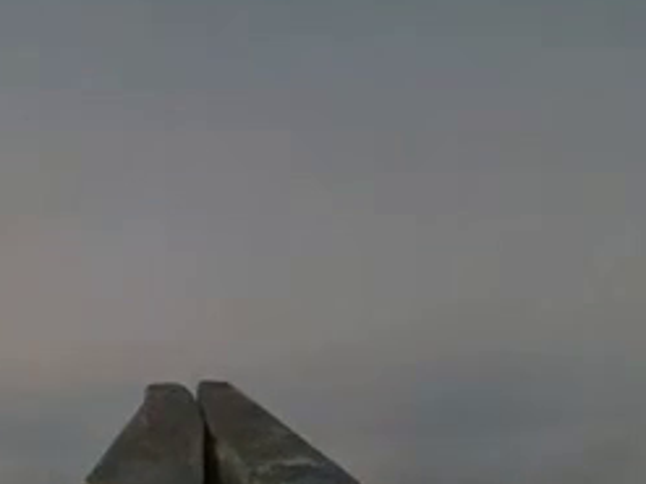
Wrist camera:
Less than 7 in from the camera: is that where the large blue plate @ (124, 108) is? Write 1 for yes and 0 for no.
1
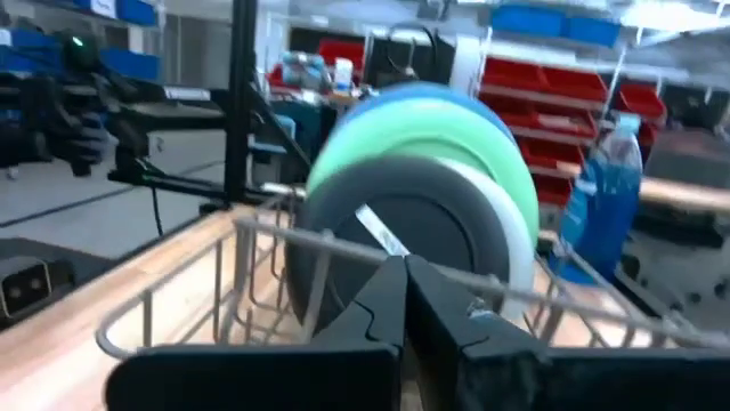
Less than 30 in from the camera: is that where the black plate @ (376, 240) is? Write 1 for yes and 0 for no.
1
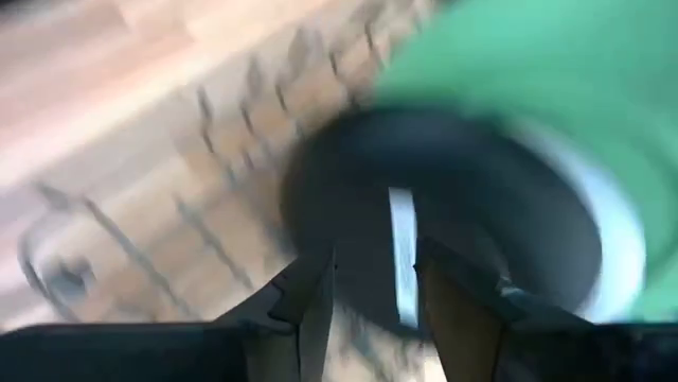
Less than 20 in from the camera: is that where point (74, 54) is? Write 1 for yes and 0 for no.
1
